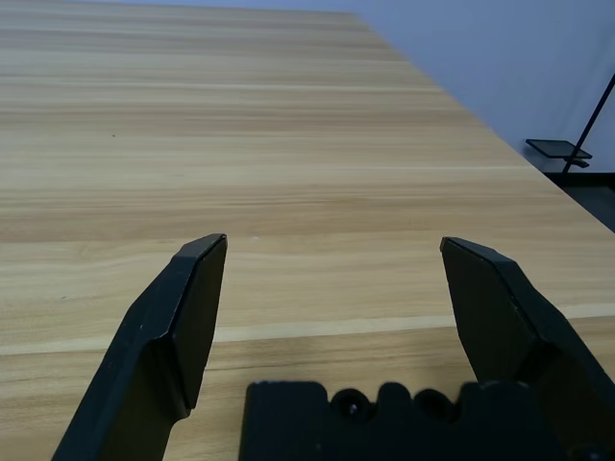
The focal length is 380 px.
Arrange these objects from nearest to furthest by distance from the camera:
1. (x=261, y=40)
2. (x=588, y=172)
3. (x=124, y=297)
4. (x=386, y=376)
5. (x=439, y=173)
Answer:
(x=386, y=376), (x=124, y=297), (x=439, y=173), (x=261, y=40), (x=588, y=172)

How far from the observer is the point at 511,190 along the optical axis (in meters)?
0.311

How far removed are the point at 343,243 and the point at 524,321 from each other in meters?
0.164

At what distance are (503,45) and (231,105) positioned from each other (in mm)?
1032

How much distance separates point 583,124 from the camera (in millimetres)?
1330

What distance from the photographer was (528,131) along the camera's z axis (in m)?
1.306

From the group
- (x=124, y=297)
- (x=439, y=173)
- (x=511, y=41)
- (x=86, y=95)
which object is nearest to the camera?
(x=124, y=297)

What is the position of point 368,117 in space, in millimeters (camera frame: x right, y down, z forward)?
(71, -120, 407)

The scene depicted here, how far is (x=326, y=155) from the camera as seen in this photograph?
1.099 ft

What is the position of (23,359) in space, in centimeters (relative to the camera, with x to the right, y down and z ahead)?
(-12.7, 6.0, 17.2)

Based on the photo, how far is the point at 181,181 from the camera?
0.298 meters

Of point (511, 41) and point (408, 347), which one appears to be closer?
point (408, 347)

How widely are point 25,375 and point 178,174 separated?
179mm

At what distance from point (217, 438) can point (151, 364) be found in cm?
9.3

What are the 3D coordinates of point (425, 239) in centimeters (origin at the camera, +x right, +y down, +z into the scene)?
(8.3, 0.7, 25.6)

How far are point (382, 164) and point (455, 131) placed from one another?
0.391 ft

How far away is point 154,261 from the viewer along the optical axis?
0.227 m

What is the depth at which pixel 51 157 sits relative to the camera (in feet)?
1.069

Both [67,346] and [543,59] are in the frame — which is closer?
[67,346]

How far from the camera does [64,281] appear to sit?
0.212 m

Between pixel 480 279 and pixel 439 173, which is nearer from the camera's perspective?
pixel 480 279

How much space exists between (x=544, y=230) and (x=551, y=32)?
115.4 cm

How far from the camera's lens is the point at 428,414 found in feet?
0.202
